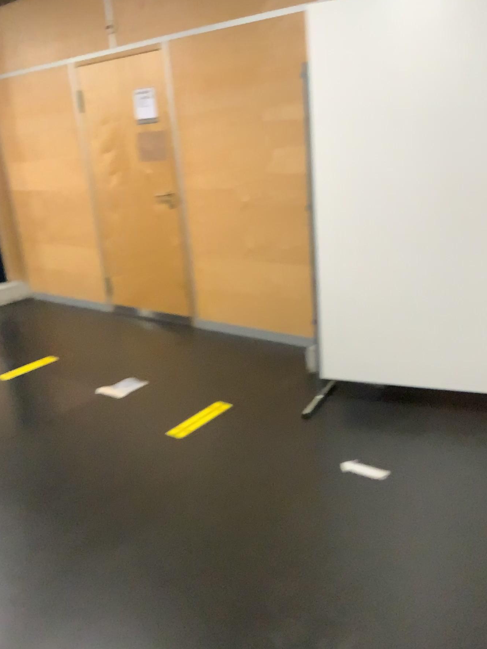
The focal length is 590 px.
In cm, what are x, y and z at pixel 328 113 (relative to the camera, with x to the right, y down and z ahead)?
(39, -96, 267)

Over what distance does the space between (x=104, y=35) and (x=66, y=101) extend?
60 cm

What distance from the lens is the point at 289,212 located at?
12.6 ft

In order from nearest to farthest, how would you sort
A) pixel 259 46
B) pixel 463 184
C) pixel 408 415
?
pixel 463 184 → pixel 408 415 → pixel 259 46

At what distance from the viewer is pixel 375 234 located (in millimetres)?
2797

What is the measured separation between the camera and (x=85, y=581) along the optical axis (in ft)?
6.68

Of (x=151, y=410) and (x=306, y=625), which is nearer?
(x=306, y=625)

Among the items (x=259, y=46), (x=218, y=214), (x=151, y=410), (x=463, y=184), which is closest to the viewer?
(x=463, y=184)

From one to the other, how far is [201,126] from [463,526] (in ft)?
9.81

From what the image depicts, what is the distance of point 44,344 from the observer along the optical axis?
14.6ft

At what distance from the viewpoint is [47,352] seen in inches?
168

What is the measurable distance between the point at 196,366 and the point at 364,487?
5.36 ft

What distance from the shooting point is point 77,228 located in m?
4.89

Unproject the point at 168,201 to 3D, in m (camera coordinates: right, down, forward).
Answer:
(-0.55, -0.91, 4.33)

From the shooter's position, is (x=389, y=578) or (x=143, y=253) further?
(x=143, y=253)

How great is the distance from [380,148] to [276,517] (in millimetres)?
1662

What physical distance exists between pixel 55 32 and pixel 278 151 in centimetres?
219

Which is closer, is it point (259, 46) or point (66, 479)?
point (66, 479)

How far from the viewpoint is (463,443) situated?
8.83 ft

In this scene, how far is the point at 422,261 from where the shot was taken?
9.13 feet

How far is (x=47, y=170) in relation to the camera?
495cm

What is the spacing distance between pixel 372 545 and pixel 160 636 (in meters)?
0.79

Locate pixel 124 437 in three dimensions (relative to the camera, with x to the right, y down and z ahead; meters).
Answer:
(-0.60, 0.57, 2.98)
